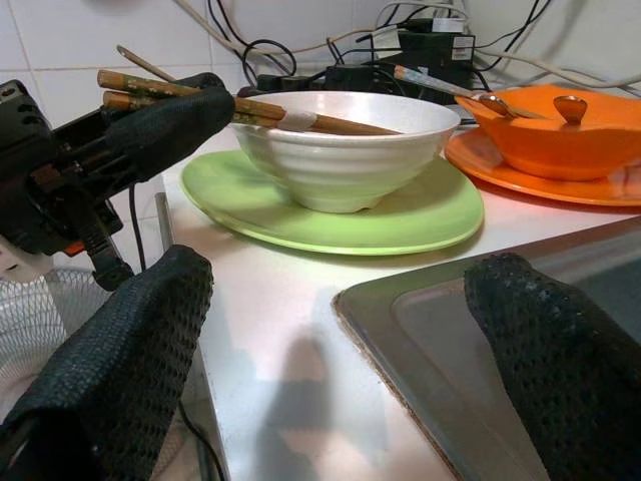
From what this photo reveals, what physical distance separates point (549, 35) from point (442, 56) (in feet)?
0.483

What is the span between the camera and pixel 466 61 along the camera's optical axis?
645mm

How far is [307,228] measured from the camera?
24.8 cm

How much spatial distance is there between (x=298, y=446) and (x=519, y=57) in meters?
0.634

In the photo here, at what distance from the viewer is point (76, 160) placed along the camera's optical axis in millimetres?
165

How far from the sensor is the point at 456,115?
265 mm

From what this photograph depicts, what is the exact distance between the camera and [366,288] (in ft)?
0.663

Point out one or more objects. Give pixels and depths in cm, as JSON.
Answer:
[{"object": "held chopsticks", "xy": [260, 108], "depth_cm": 21.3}]

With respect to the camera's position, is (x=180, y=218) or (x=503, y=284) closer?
(x=503, y=284)

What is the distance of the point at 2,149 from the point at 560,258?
28.1 cm

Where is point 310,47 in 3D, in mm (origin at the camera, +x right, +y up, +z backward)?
(-16, 341, -724)

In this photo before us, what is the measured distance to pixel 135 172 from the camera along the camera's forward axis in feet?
0.569

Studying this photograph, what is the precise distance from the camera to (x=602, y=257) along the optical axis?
24.0cm

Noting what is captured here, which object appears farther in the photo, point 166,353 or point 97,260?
point 97,260

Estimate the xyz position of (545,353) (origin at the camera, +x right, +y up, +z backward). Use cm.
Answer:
(4.0, -2.1, -7.1)

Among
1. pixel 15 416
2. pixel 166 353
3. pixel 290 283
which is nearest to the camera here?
pixel 15 416

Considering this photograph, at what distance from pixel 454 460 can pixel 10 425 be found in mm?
116

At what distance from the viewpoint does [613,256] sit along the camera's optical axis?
0.242 meters
